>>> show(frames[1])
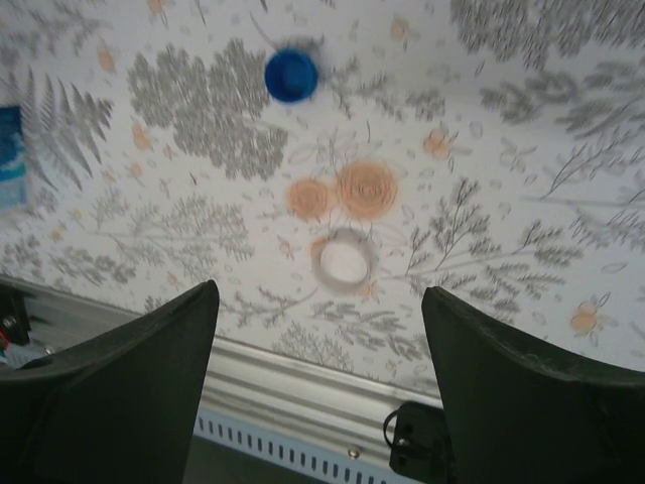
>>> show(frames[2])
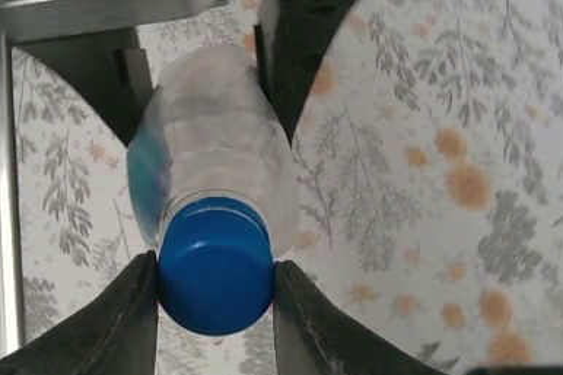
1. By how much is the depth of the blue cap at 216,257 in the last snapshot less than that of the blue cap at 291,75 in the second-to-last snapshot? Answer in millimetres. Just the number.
107
